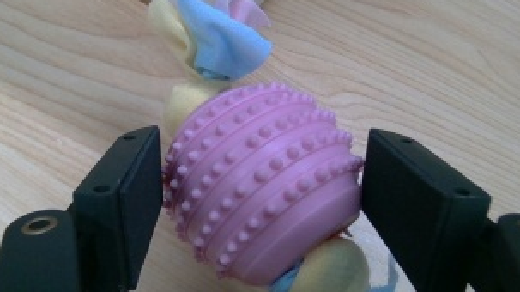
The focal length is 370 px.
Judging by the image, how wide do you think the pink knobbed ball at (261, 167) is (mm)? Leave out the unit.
52

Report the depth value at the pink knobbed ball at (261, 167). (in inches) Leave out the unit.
3.4

